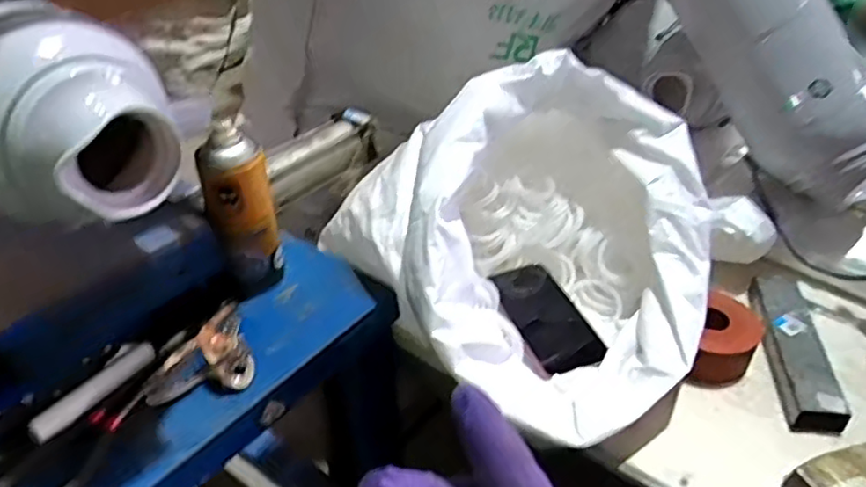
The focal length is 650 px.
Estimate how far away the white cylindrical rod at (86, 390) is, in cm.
57.7
